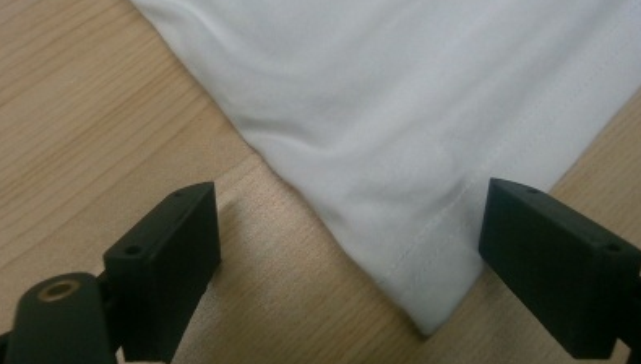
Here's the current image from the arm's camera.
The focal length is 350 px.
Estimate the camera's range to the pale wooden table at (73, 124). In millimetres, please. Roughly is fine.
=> 117
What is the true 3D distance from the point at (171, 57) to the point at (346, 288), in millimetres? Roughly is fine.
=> 100
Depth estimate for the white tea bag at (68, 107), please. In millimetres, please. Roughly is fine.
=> Not in frame.
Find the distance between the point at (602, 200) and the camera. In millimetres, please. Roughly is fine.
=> 119
